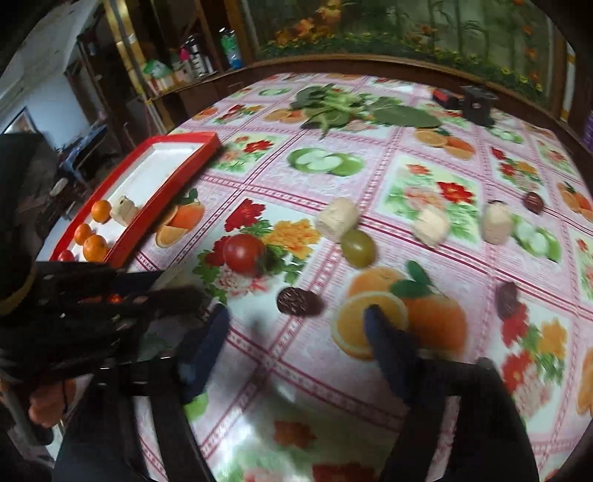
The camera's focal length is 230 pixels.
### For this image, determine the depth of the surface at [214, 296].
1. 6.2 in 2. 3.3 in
1.

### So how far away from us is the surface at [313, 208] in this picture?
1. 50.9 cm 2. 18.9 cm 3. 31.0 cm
2.

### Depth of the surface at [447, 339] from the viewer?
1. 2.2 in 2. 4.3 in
2.

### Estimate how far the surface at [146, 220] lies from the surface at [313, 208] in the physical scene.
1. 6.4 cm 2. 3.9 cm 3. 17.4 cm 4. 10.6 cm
3.

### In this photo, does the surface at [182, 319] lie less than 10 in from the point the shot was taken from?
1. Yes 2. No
1.

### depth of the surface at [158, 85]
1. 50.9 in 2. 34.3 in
1.

